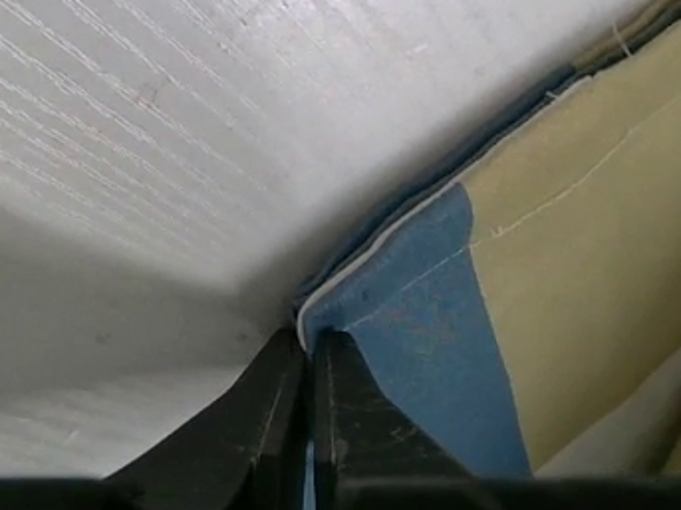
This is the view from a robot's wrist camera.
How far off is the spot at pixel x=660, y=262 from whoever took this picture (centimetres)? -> ~19.4 centimetres
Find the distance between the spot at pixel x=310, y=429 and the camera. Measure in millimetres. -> ~93 millimetres
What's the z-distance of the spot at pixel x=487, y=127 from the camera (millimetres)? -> ~147 millimetres
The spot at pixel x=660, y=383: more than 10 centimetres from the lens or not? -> Yes
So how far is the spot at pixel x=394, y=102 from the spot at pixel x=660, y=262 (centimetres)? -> ~9.8 centimetres
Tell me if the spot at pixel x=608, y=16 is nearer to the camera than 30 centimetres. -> Yes
